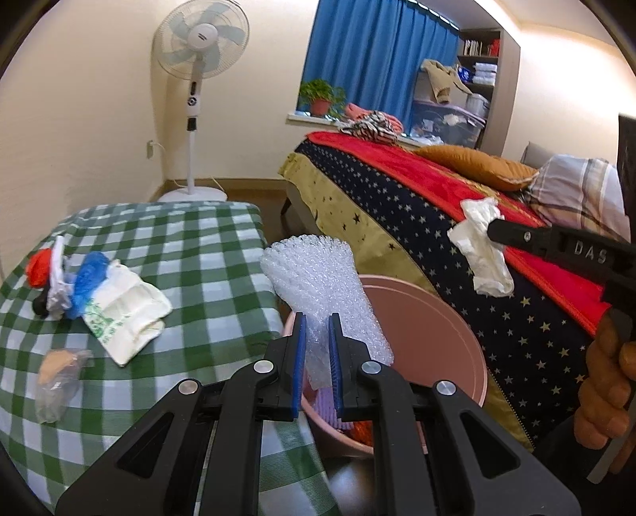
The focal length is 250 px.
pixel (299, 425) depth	16cm.
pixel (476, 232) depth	16cm.
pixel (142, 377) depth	16cm.
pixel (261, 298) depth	26cm.
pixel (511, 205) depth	52cm.
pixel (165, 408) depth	5cm.
